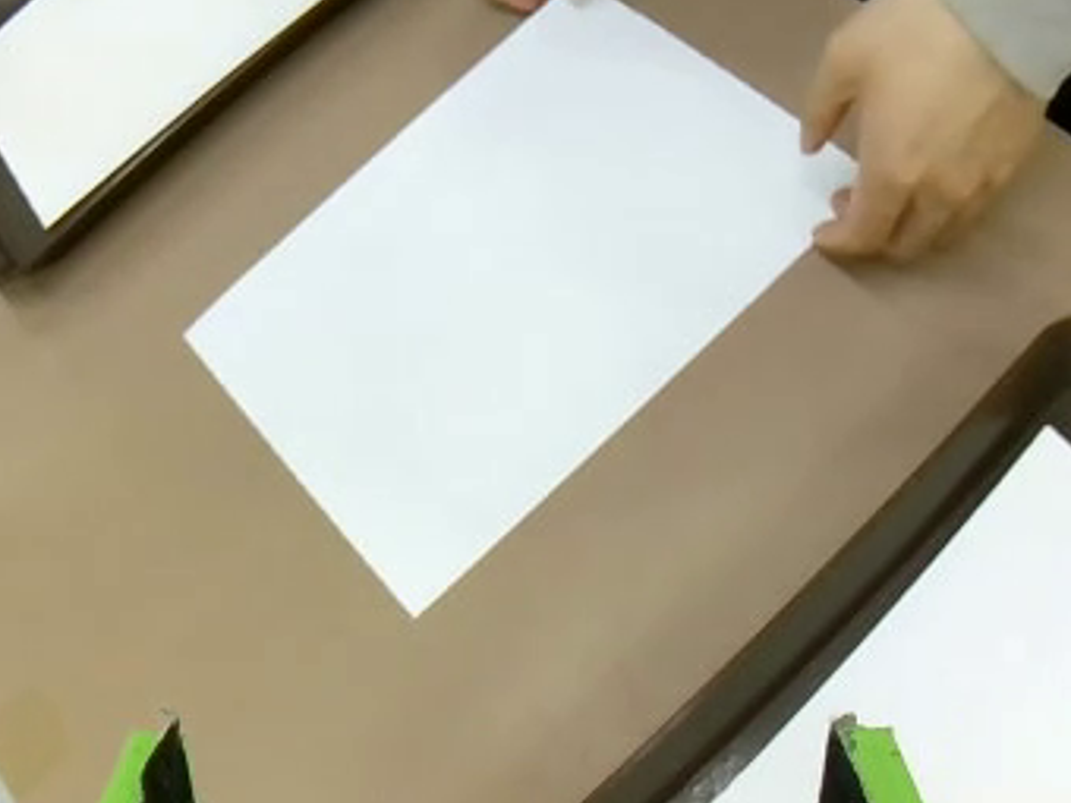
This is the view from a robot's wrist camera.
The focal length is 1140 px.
From where the picture was taken, the sheet @ (502,288) is about 54 centimetres away.
Taking its longest dimension, the sheet @ (502,288) measures about 29 centimetres.
